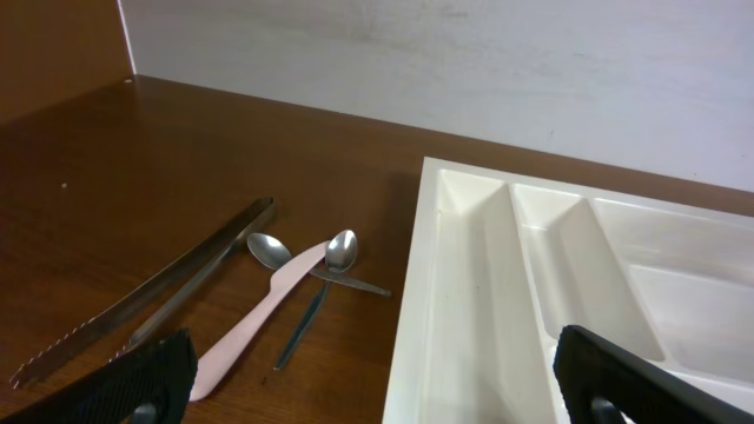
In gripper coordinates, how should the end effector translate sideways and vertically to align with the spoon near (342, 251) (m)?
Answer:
0.031 left, 0.103 down
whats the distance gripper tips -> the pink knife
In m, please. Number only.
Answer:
0.198
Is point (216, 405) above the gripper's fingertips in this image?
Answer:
no
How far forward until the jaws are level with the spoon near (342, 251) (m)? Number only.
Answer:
0.211
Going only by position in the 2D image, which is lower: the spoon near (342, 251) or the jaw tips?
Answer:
the jaw tips
